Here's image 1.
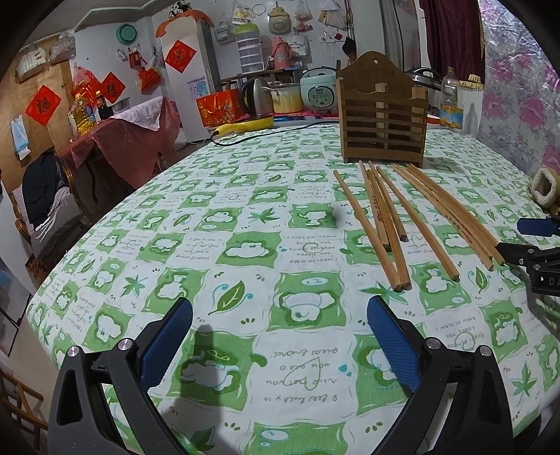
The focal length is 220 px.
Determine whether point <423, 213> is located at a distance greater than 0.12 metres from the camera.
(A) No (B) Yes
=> B
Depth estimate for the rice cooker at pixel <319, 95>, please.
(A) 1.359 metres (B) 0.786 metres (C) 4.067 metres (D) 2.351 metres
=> B
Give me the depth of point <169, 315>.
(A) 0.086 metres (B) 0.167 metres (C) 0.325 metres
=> A
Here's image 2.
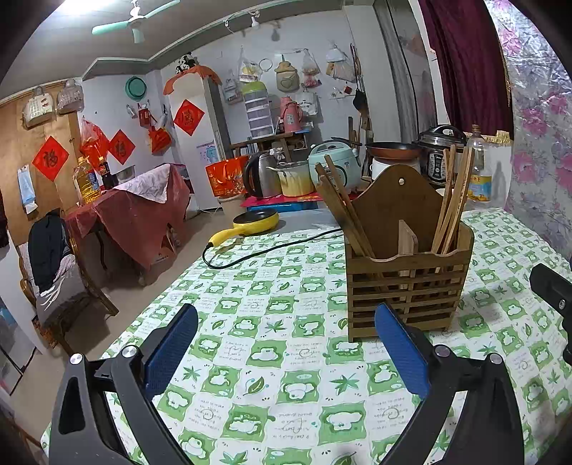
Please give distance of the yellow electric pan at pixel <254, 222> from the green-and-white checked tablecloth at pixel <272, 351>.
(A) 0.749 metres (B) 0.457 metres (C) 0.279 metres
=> B
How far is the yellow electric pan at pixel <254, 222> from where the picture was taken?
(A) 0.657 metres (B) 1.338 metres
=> A
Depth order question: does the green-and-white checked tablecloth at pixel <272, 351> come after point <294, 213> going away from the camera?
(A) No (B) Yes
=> A
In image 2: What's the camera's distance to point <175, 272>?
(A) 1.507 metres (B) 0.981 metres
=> A
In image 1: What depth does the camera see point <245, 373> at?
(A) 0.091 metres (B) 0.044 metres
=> A
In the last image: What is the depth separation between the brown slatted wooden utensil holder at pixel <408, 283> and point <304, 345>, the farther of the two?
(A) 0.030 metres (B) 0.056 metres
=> B
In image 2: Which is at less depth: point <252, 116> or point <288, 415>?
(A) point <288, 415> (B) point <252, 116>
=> A
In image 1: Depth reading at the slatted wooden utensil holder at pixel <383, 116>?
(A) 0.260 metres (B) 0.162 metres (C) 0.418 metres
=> A
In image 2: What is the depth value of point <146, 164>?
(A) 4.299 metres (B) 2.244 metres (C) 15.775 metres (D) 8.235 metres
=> B
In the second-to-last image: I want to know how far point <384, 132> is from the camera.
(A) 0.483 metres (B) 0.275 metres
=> B
